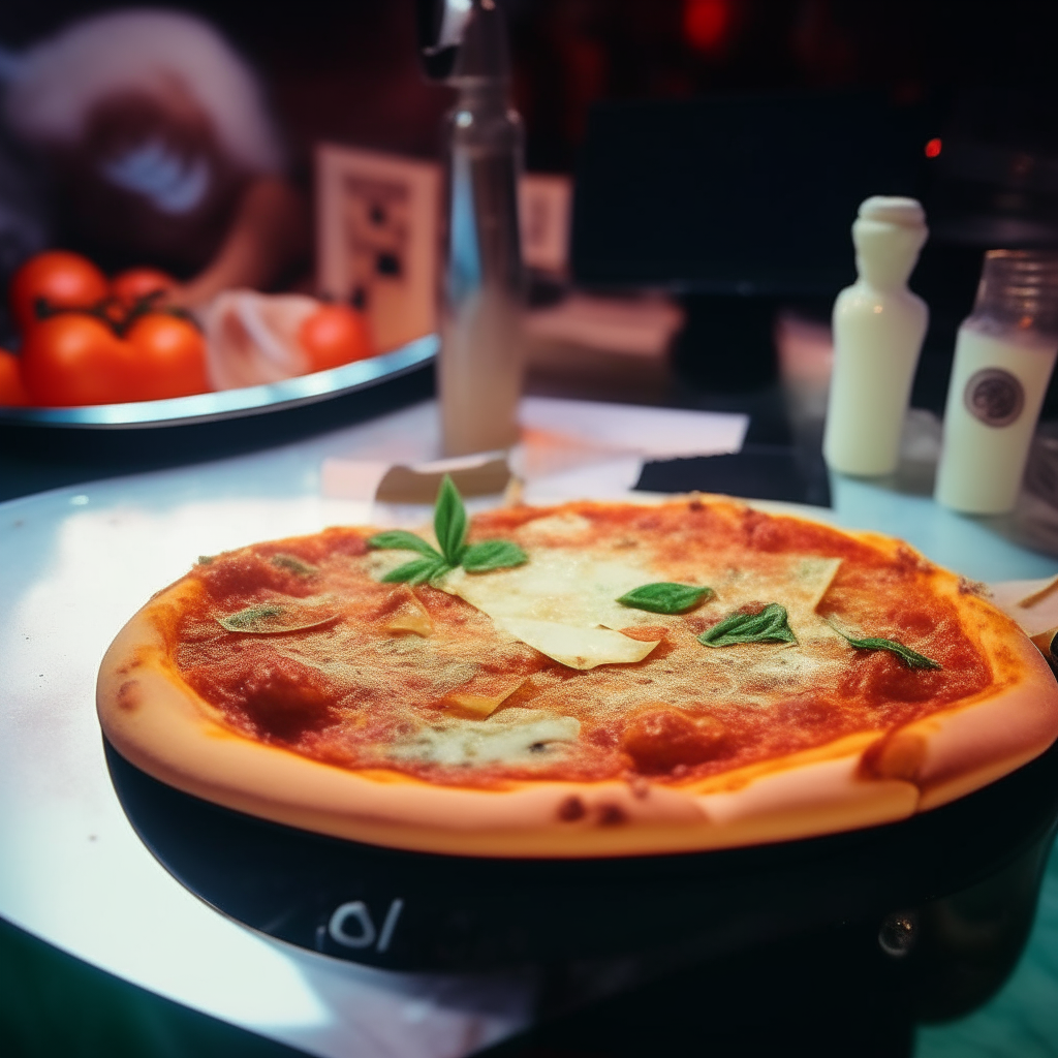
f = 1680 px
The scene depth at the spot at column 164, row 713 is 63.8cm.
Relative to the camera, the white plastic bottle at pixel column 876, row 340 sits at a depth of 90.1cm.
Of the two, the bottle cap at pixel column 893, row 211 and the spot at column 400, row 205, the one nearest the camera is the bottle cap at pixel column 893, row 211.
Judging by eye, the black monitor at pixel column 734, row 190 is 114.1cm from the camera.
The range from the camera to the red tomato at pixel column 78, row 362 is 100.2cm.
